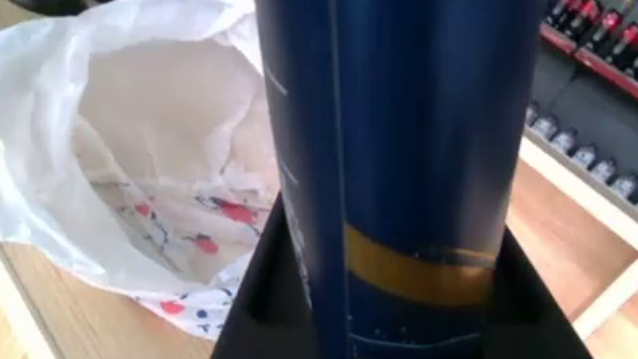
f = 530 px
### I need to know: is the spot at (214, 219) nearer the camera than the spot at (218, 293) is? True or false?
false

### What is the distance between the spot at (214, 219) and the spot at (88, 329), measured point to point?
137 mm

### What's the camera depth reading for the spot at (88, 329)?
277 mm

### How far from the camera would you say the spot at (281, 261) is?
90 mm

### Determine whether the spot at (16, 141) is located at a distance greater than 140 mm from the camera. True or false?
true

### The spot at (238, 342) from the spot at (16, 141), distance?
249 mm

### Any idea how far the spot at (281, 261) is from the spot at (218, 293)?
210 mm

